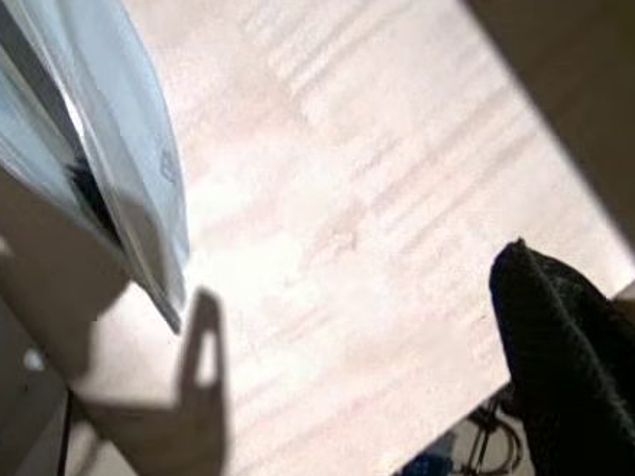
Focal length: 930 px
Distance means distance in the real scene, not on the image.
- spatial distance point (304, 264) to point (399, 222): 4 centimeters.
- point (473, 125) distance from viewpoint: 38 centimeters.
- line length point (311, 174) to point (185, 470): 12 centimeters.
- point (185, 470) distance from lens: 35 centimeters.
